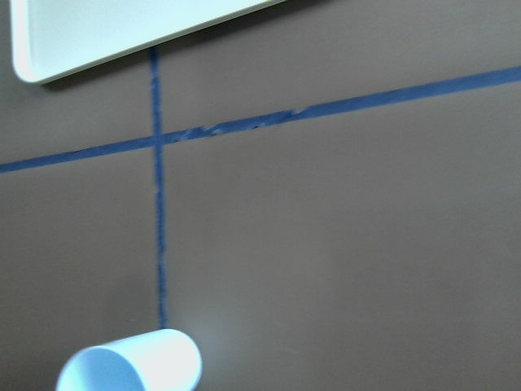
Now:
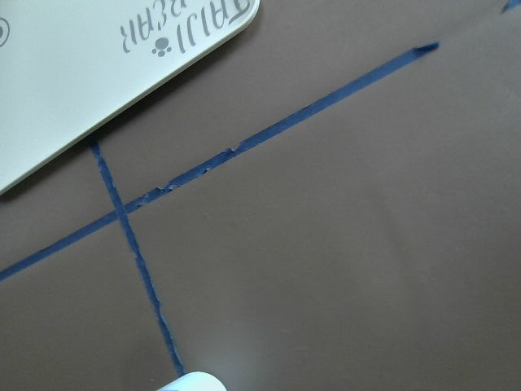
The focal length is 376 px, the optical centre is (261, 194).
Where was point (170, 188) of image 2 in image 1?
[214, 132]
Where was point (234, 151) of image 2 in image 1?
[295, 114]
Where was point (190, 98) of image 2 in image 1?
[269, 41]
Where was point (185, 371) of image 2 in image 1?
[166, 325]
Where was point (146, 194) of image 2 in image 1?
[188, 130]
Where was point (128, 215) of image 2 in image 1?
[163, 146]
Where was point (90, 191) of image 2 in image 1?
[134, 107]
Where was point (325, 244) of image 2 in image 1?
[359, 252]
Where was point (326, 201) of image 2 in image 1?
[379, 206]
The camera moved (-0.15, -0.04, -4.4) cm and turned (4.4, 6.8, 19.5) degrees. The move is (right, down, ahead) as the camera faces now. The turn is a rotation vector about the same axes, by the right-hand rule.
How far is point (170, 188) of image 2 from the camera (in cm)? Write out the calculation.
In image 1: (214, 132)
Lens distortion: small
Corrected for the turn = (214, 132) rotated by (-4.4, -6.8, -19.5) degrees = (156, 187)
Disparity in x = 156 - 170 = -14 px
Pixels from centre = 156 - 261 = -105 px
Depth = (focal length * move right - pixels from centre * move ahead) / disparity = (376 * (-0.15) - (-105) * (-4.4)) / (-14) = (-56.4 - 462) / (-14) = -518.4 / (-14) = 37.0 cm
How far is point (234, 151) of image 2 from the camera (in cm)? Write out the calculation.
In image 1: (295, 114)
Lens distortion: small
Corrected for the turn = (295, 114) rotated by (-4.4, -6.8, -19.5) degrees = (228, 144)
Disparity in y = 144 - 151 = -7 px, too small to triangulate
Estimated depth: about 35.0 cm
